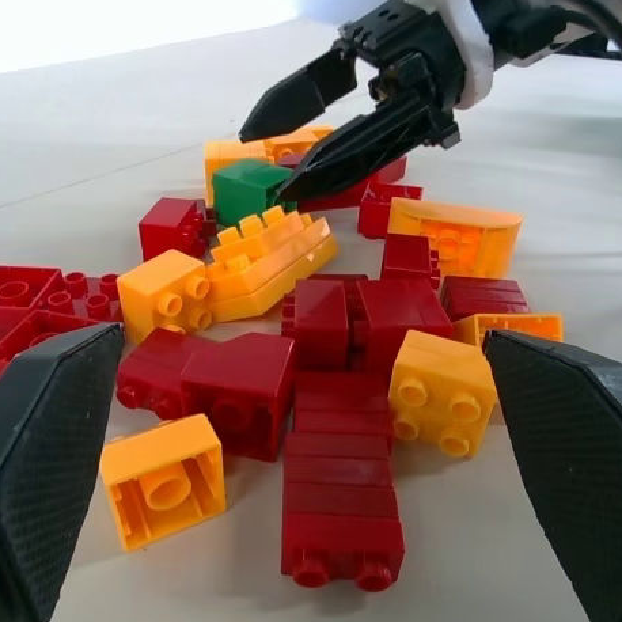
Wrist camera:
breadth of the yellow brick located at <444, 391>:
30 millimeters
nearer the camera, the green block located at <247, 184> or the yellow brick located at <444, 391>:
The yellow brick
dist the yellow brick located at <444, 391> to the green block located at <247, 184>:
159 millimeters
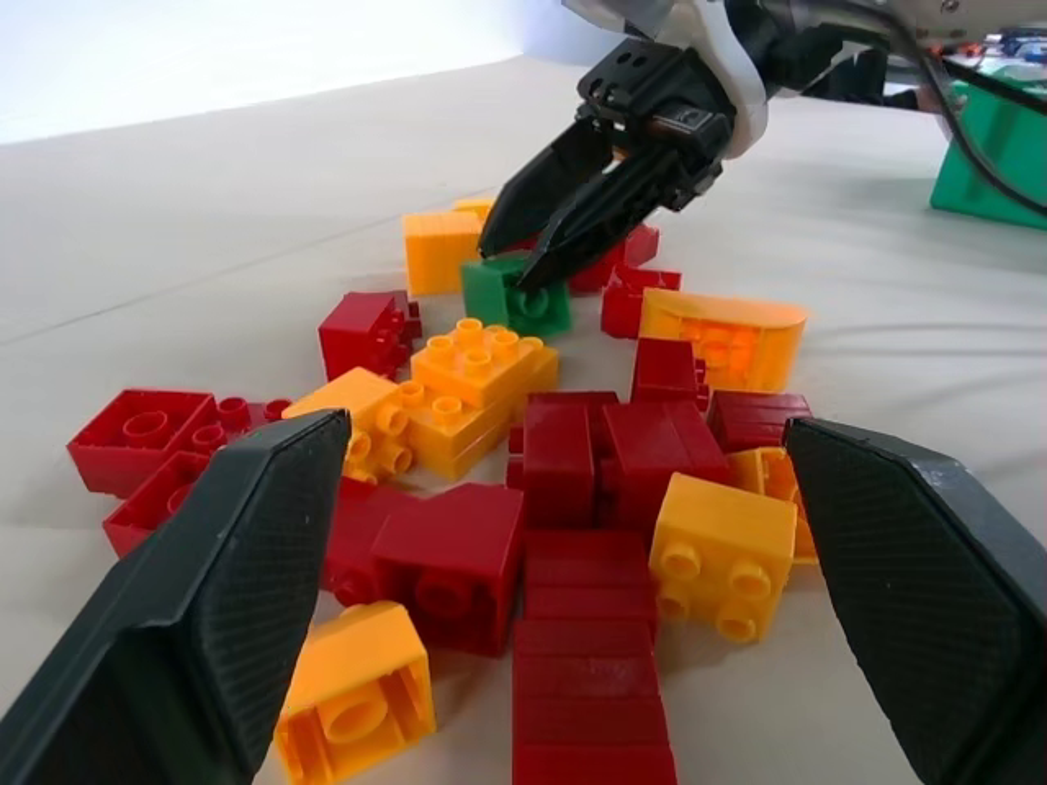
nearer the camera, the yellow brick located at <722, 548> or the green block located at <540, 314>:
The yellow brick
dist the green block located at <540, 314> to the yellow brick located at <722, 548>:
150 millimeters
